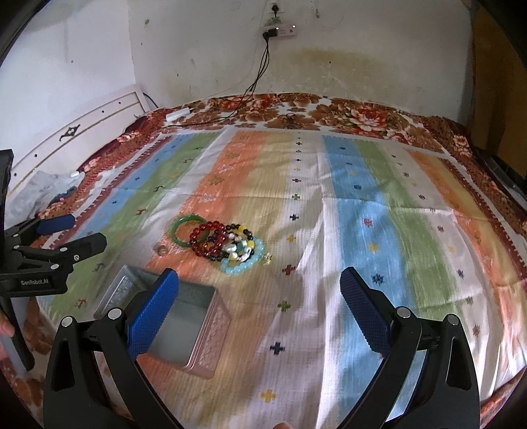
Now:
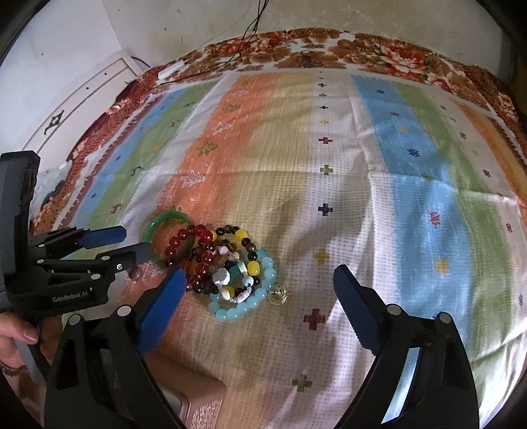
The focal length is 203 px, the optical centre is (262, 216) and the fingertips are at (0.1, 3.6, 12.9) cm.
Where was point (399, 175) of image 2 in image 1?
[343, 199]
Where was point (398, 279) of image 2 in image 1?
[342, 253]
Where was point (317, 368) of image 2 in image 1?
[293, 296]
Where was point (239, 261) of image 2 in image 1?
[242, 240]
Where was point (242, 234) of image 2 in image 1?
[243, 227]
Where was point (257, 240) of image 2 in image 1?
[252, 232]
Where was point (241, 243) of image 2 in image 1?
[243, 232]
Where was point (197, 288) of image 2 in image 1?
[212, 257]
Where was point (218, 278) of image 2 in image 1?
[229, 248]
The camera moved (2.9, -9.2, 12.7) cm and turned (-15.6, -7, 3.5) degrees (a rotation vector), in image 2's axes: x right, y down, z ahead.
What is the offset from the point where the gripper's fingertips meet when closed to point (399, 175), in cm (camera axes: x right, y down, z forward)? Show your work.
Match in image 1: (343, 199)
Lens distortion: too large to triangulate
Depth by eye: about 21.1 cm
Right of the camera: about 17.2 cm
Down from the camera: about -5.2 cm
Offset = (right, down, depth) - fingertips = (17.2, -5.2, 21.1) - (0.1, 3.6, 12.9) = (17.1, -8.8, 8.2) cm
Between the fingers? no
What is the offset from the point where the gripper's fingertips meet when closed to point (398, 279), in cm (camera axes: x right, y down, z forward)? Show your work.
Match in image 1: (342, 253)
Lens distortion: too large to triangulate
Depth by eye: about 15.6 cm
Right of the camera: about 13.1 cm
Down from the camera: about 6.1 cm
Offset = (right, down, depth) - fingertips = (13.1, 6.1, 15.6) - (0.1, 3.6, 12.9) = (13.0, 2.5, 2.7) cm
Between the fingers? no
